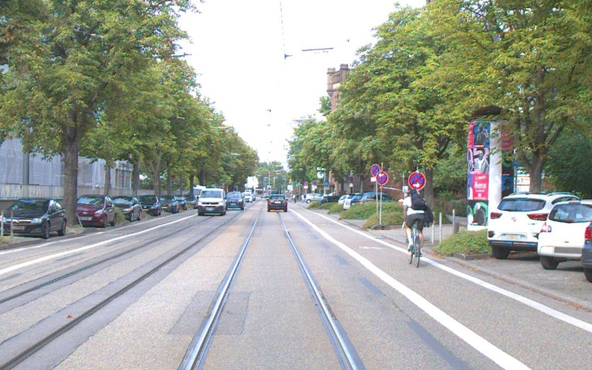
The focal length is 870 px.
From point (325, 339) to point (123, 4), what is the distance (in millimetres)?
29630

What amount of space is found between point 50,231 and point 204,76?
118 feet

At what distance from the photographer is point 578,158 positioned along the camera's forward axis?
1277 inches

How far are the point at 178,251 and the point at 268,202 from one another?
50.8m

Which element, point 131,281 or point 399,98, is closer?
point 131,281

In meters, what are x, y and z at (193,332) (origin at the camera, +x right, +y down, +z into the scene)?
(-1.13, 1.55, 9.62)

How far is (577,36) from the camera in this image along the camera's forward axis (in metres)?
23.2

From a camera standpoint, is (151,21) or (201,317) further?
(151,21)

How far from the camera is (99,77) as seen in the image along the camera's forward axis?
3469 centimetres

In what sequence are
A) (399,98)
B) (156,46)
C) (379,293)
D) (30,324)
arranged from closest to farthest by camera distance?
1. (30,324)
2. (379,293)
3. (156,46)
4. (399,98)

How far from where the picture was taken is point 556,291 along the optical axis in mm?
14504

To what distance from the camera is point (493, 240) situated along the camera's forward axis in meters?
21.8

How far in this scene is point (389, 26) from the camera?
4529 cm

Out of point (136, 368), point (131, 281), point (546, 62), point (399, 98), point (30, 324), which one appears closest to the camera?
point (136, 368)

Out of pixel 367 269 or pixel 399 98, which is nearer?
pixel 367 269

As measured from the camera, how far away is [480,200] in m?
29.4

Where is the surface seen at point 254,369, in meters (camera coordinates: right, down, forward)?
(-0.36, 1.53, 7.56)

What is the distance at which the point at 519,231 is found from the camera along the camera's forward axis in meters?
21.5

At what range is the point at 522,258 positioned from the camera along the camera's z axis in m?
21.9

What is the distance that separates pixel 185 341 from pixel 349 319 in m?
2.58

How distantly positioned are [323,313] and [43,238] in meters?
20.5

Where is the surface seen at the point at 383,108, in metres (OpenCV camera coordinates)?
(4.24, -3.50, 42.43)

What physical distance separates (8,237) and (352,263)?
1505 cm
